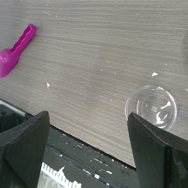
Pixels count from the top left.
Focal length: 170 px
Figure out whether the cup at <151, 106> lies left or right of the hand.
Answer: right
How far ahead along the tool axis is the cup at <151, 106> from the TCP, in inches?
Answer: 4.5 inches
